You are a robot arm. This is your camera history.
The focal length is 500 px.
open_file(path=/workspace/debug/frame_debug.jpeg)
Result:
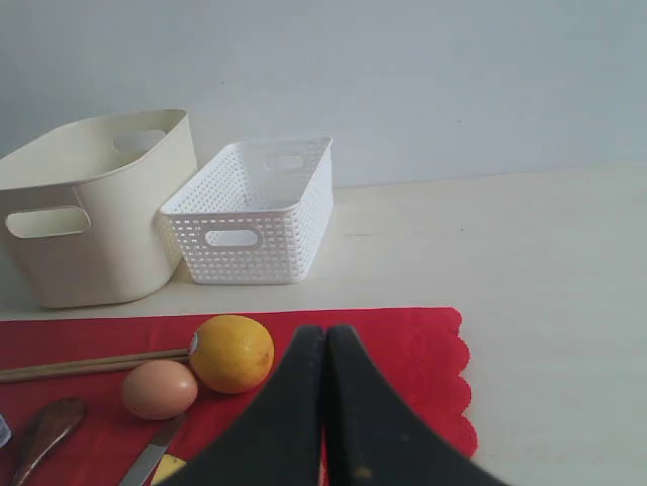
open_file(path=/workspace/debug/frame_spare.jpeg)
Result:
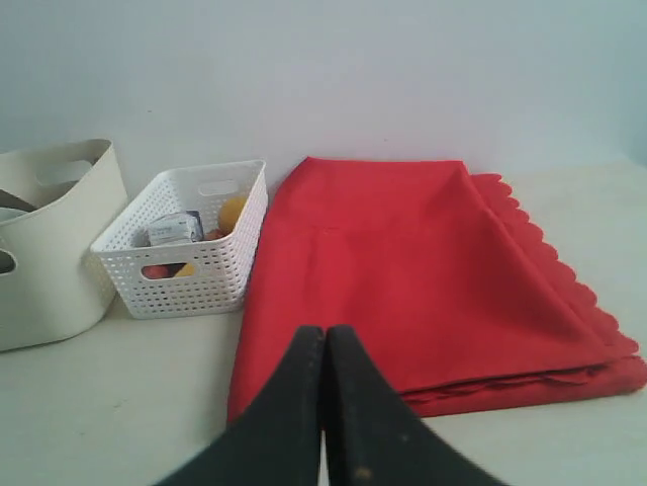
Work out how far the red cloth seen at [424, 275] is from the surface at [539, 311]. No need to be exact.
0.12 m
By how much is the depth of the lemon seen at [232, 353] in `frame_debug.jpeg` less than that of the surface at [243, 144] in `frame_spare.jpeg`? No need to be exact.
0.32 m
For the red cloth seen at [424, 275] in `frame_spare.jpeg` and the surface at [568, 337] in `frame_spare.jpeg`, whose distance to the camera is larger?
the red cloth seen at [424, 275] in `frame_spare.jpeg`
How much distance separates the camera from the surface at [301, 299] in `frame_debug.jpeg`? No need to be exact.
0.48 m
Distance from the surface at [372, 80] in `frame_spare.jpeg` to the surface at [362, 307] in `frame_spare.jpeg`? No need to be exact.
0.31 m
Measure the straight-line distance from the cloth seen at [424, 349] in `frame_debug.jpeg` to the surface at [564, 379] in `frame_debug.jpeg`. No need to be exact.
0.10 m
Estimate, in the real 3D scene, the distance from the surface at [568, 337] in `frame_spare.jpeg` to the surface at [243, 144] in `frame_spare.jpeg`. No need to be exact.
0.46 m
